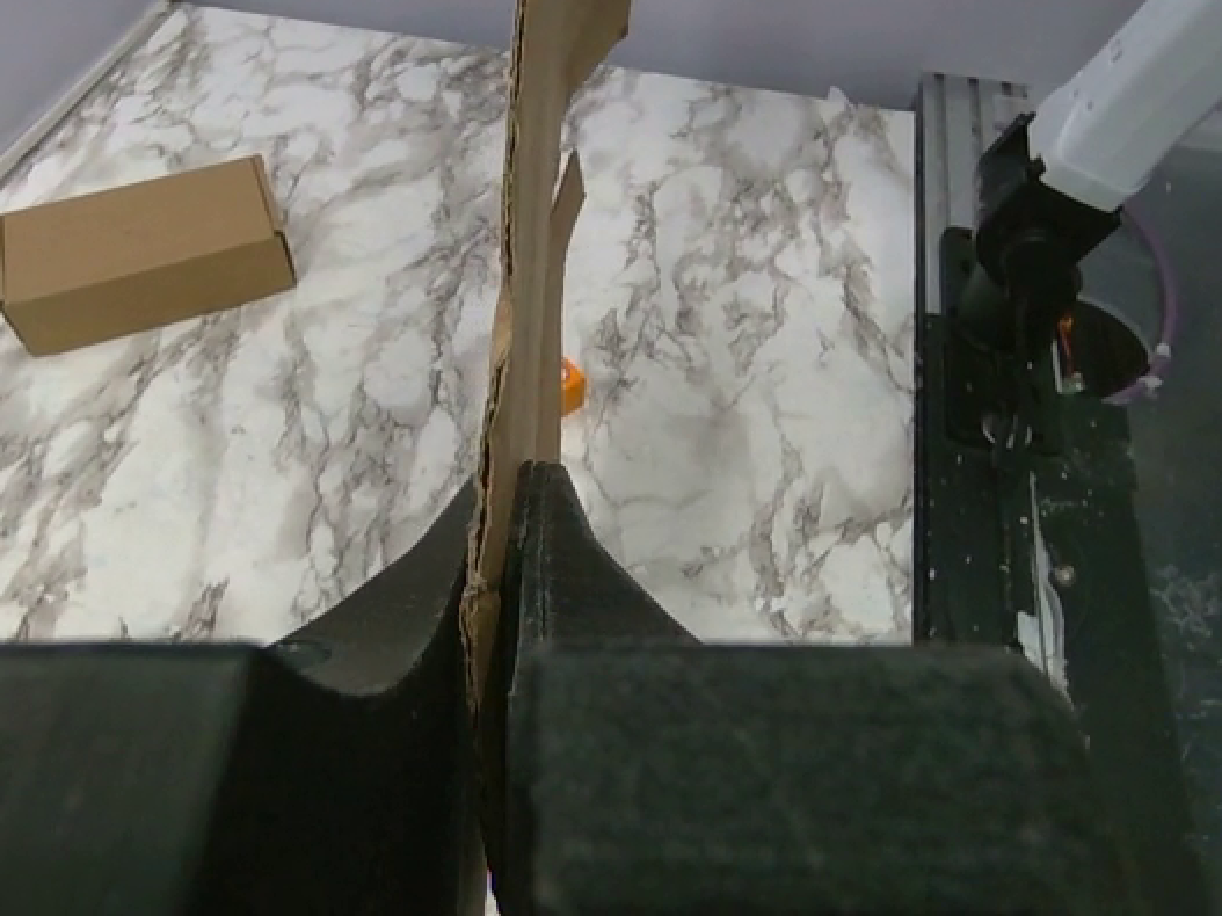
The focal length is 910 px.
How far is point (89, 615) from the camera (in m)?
0.494
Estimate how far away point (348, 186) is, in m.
0.721
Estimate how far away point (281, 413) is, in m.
0.581
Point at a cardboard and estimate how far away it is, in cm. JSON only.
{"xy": [158, 253], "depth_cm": 59.9}
